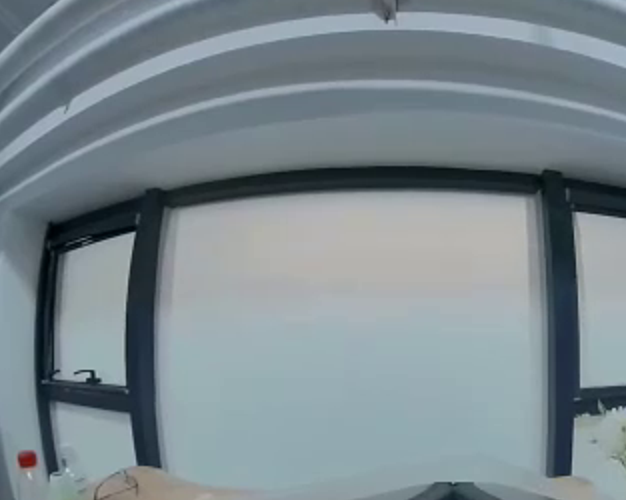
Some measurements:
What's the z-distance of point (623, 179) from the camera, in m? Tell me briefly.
Estimated at 0.791 m.
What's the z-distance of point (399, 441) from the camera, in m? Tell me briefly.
Its depth is about 0.858 m.
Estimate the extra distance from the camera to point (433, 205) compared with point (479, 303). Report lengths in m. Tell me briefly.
Around 0.173 m, I think.
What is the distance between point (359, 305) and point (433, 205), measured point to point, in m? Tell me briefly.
Estimated: 0.465 m.
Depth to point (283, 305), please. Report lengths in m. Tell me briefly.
Depth: 1.151 m.
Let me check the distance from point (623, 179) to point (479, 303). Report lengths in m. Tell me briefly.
Looks like 0.795 m.
